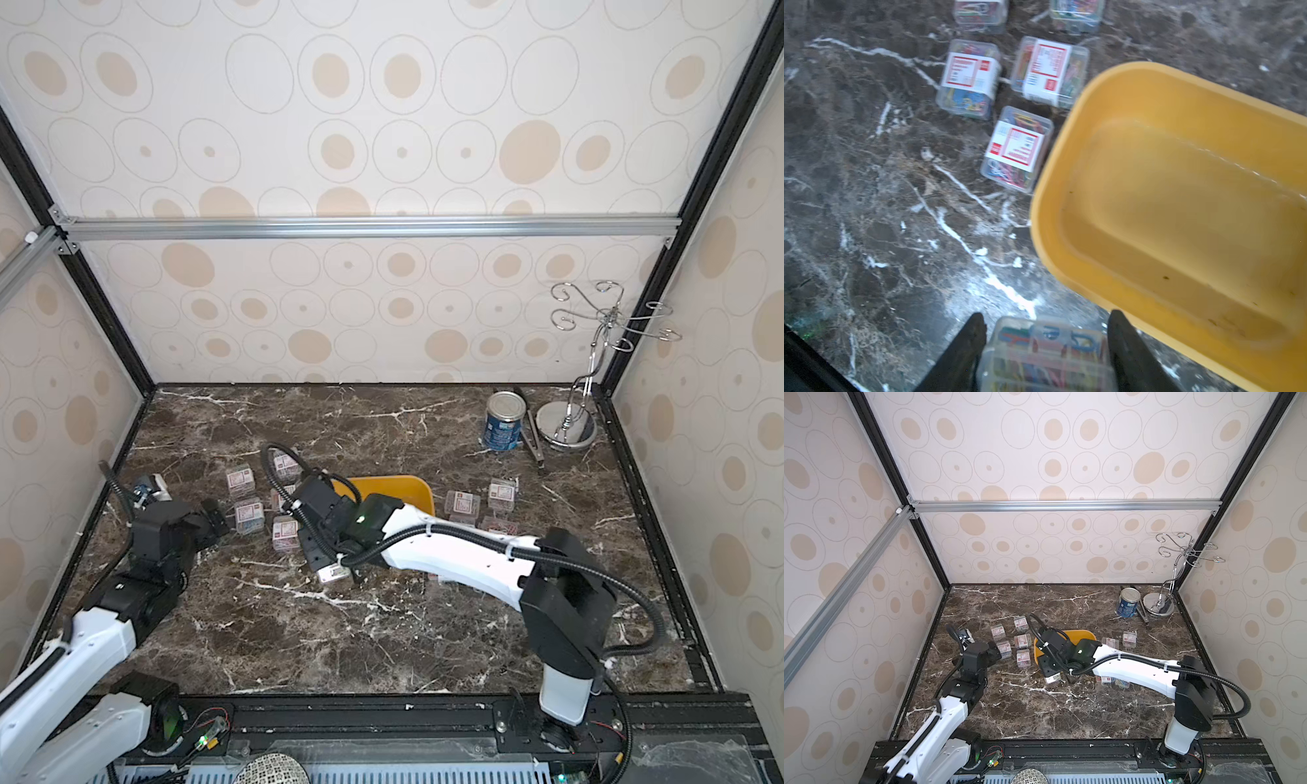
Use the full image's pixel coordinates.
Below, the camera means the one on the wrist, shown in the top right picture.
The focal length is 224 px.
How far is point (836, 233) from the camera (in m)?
0.25
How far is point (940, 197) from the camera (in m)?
0.24
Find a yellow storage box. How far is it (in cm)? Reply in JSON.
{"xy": [1077, 114], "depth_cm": 16.4}
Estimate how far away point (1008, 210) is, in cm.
23.0
